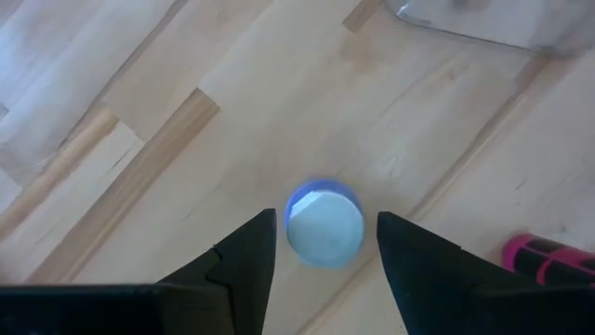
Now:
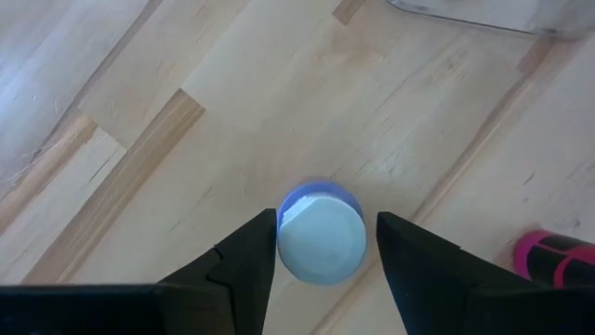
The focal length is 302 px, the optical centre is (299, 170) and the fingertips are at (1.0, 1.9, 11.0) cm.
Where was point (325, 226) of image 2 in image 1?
[328, 217]
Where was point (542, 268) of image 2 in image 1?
[527, 267]
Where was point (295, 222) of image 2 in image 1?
[303, 213]
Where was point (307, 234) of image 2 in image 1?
[313, 225]
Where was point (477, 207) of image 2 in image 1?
[471, 209]
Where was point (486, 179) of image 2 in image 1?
[480, 183]
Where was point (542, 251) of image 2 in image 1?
[528, 253]
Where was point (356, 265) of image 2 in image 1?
[355, 252]
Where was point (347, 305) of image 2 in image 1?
[347, 292]
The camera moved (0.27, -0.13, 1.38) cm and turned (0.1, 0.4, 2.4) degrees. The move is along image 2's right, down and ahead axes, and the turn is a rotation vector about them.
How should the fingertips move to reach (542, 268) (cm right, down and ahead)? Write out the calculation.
Same point in image 1: (527, 267)
Lens distortion: small
Without the rotation = (527, 267) rotated by (-0.1, -0.4, -2.4) degrees = (528, 258)
Parallax in x = 528 − 542 = -14 px
Pixels from centre = 528 − 299 = 229 px
Depth = (focal length × move right − pixels from centre × move ahead) / parallax = (302 × 0.27 − 229 × 1.38) / (-14) = (81.54 − 316.02) / (-14) = -234.48 / (-14) = 16.7 cm
Right of the camera ≈ 13.6 cm
Down from the camera ≈ 5.5 cm
Offset = (right, down, depth) − fingertips = (13.6, 5.5, 16.7) − (1.0, 1.9, 11.0) = (12.6, 3.6, 5.7) cm
Would closing now pinch that exact spot? no
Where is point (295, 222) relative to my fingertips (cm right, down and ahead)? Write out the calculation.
Same point in image 1: (303, 213)
Lens distortion: small
Without the rotation = (303, 213) rotated by (-0.1, -0.4, -2.4) degrees = (303, 213)
Parallax in y = 213 − 222 = -9 px, too small to triangulate
Depth ≈ 9.0 cm
Right of the camera = (x − centre x) × depth / focal length = (295 − 299) × 9.0 / 302 = -0.1 cm
Down from the camera = (y − centre y) × depth / focal length = (222 − 170) × 9.0 / 302 = 1.5 cm
Offset = (right, down, depth) − fingertips = (-0.1, 1.5, 9.0) − (1.0, 1.9, 11.0) = (-1.1, -0.4, -2.0) cm
Would closing now pinch that exact spot? yes
